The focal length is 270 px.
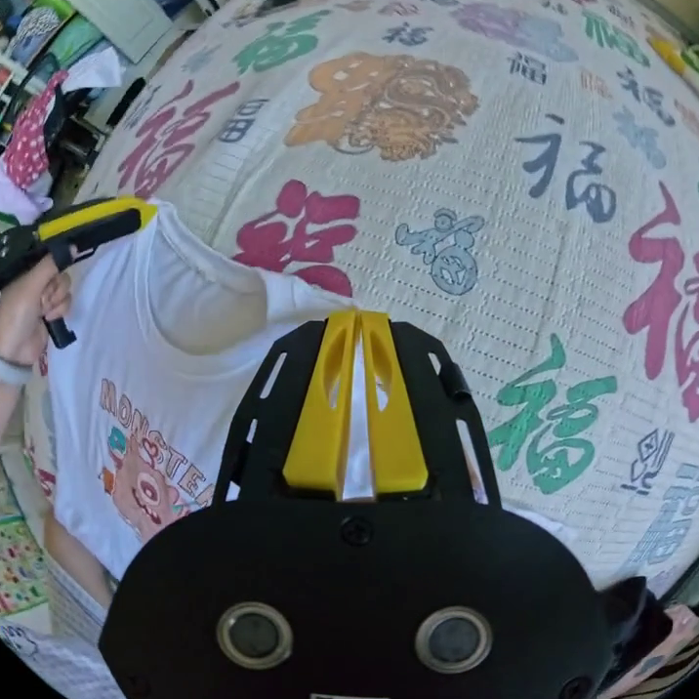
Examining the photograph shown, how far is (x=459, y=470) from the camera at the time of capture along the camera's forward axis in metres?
0.06

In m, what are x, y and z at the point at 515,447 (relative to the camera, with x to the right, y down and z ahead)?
(0.133, 0.083, 0.192)

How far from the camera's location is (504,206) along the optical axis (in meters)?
0.20

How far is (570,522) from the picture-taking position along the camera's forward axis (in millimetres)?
179

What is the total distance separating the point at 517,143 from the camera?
189mm

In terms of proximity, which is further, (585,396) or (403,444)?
(585,396)

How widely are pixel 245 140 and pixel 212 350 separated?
0.778 feet

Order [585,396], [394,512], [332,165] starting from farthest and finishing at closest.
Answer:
[332,165]
[585,396]
[394,512]

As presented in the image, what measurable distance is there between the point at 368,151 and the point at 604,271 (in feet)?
0.83

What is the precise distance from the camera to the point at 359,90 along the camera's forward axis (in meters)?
0.22

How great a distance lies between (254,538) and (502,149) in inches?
12.51

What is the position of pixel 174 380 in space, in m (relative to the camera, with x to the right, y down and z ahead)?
(-0.186, 0.036, 0.259)

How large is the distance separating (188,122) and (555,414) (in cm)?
57.9

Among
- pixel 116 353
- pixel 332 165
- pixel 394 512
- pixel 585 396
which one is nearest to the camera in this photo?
pixel 394 512

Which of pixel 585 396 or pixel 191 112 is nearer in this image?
pixel 585 396

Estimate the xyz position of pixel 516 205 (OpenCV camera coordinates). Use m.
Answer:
(0.148, -0.124, 0.192)

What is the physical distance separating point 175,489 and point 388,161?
421mm

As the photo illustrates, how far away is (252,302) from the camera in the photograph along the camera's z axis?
240mm

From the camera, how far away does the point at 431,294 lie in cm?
20.9

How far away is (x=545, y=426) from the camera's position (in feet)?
0.61

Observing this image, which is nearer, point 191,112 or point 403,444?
point 403,444

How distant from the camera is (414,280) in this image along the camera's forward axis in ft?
0.69

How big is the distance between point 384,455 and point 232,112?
422 millimetres
